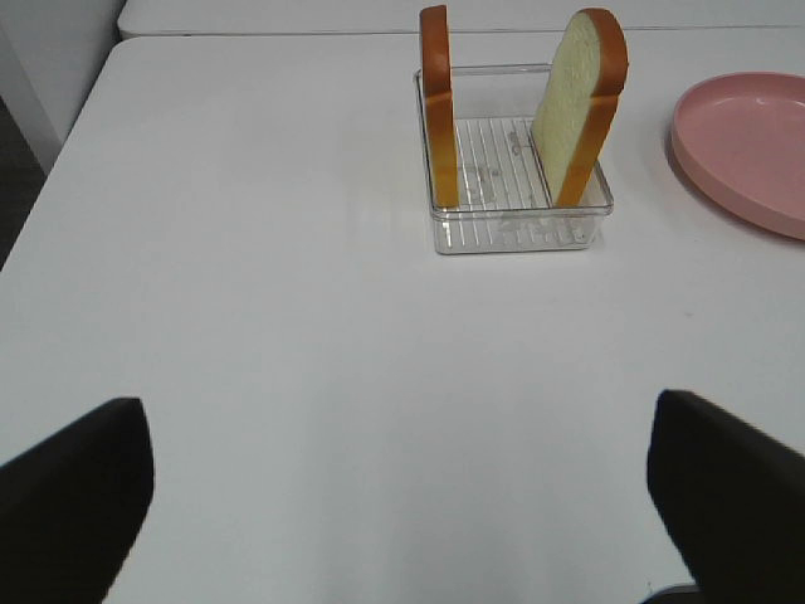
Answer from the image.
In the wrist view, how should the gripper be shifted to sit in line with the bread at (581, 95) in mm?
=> right 138 mm and up 33 mm
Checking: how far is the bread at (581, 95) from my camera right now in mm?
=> 456 mm
